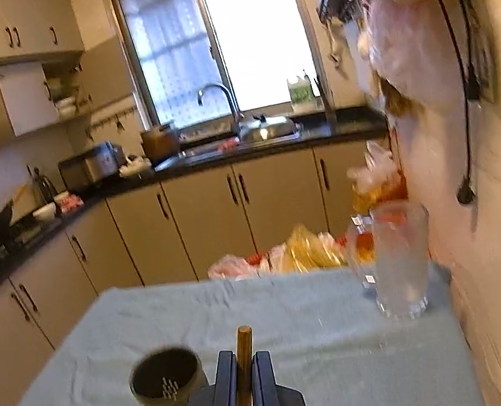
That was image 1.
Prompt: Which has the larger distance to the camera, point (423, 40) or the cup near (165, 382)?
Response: point (423, 40)

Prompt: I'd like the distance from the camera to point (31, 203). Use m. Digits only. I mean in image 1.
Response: 1.66

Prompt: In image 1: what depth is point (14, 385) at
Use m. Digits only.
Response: 0.83

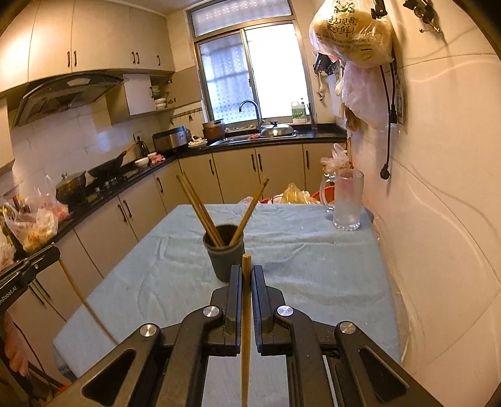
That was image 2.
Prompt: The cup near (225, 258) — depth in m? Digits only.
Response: 0.36

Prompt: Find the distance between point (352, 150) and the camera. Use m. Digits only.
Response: 1.12

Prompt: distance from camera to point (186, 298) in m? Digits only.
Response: 0.36

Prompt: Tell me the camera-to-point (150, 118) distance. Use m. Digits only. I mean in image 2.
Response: 1.94

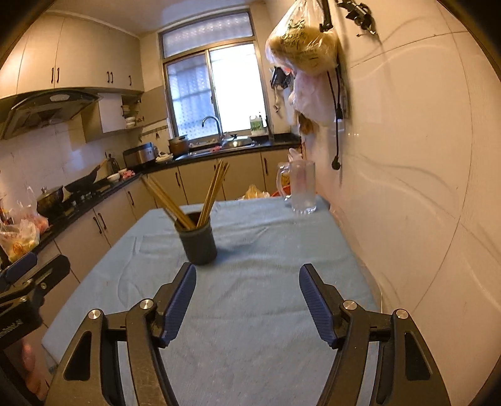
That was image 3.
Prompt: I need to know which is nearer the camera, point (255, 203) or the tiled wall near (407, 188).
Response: tiled wall near (407, 188)

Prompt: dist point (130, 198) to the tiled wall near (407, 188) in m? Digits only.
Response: 1.66

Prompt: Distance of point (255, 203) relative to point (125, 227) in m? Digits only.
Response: 1.15

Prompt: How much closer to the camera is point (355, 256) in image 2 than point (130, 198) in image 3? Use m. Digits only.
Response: 0.95

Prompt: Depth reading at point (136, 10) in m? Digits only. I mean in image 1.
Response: 1.86

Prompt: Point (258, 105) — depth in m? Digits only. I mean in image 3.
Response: 1.82

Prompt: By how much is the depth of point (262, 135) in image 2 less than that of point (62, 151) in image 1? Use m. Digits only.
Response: 0.42

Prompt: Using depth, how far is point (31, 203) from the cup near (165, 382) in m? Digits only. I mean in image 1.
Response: 1.80

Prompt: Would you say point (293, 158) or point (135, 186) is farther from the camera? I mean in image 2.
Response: point (293, 158)

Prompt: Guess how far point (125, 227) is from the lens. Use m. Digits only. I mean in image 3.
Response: 1.26

